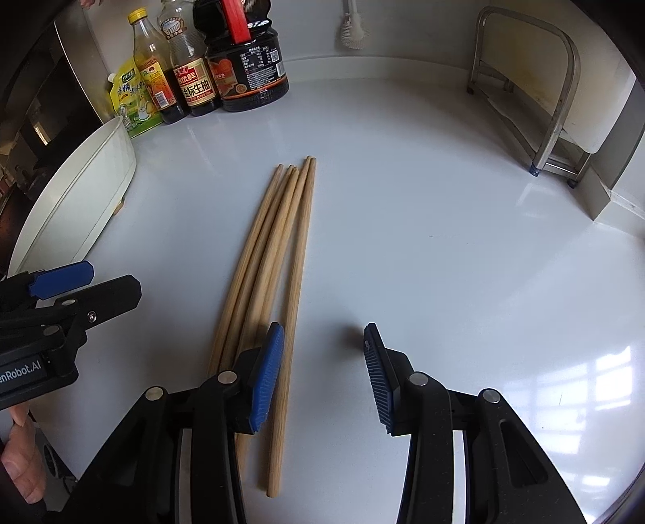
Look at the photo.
Operator: I'd like the distance from the camera to the loose chopsticks located at 278,261. Measure in millimetres.
Robot: 150 millimeters
Operator: How far away from the viewer does the spot at pixel 301,477 sit, in millimetres?
Robot: 95 millimeters
Operator: Less than 100 millimeters between the lens and the spot at pixel 150,294? Yes or no?
Robot: no
Operator: Is the spot at pixel 190,244 more distant from the camera than 80 millimeters? Yes or no?
Robot: yes
Operator: So how far away from us is the spot at pixel 439,225 in this picture, in millimetres?
Robot: 154 millimeters
Operator: Compute the norm of the vector from the spot at pixel 301,477 to the loose chopsticks located at 278,261. Measure in millimetres.
Robot: 126 millimeters
Operator: please estimate depth for the spot at pixel 173,144
Measure in millimetres.
Robot: 266 millimeters
Operator: Compute the depth of the spot at pixel 484,140 in camera coordinates. Measure in millimetres.
Robot: 199 millimeters
